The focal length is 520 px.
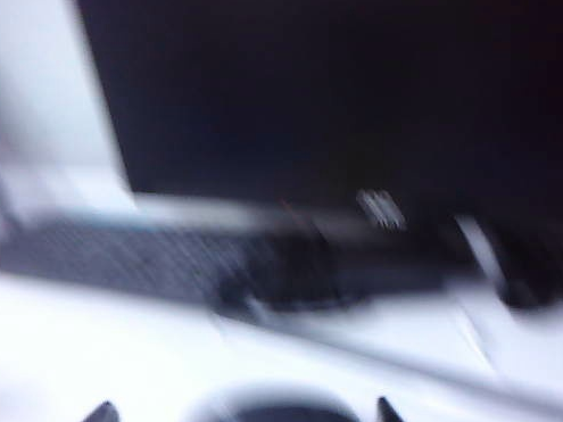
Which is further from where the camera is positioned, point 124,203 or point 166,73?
point 124,203

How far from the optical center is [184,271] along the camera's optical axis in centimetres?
46.1

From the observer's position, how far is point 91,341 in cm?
43.5

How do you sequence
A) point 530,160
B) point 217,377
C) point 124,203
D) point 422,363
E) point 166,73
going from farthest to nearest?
point 124,203, point 166,73, point 217,377, point 422,363, point 530,160

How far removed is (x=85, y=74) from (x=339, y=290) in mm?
434

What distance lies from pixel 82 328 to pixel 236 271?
146 millimetres

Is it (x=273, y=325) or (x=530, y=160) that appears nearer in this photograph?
(x=530, y=160)

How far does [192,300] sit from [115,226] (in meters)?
0.262

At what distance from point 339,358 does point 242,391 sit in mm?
65

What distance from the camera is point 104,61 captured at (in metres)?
0.430

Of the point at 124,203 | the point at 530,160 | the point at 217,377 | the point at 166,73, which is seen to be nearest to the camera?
the point at 530,160

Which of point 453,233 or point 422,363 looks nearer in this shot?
point 422,363

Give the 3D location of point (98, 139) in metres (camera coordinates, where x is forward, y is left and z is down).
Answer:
(0.662, 0.231, -0.091)

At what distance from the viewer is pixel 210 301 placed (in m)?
0.404

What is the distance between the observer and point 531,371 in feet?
0.956

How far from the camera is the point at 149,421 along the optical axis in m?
0.326

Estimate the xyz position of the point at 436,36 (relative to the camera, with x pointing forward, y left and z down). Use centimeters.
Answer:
(26.2, -7.9, -8.9)

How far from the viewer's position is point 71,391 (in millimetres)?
374

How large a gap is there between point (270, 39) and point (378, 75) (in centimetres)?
7.7

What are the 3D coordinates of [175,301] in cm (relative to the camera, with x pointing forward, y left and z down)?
(42.2, 8.5, 7.3)

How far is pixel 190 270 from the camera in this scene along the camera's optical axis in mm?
458

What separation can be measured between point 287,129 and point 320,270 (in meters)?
0.114

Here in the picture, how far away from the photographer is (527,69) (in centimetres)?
24.3
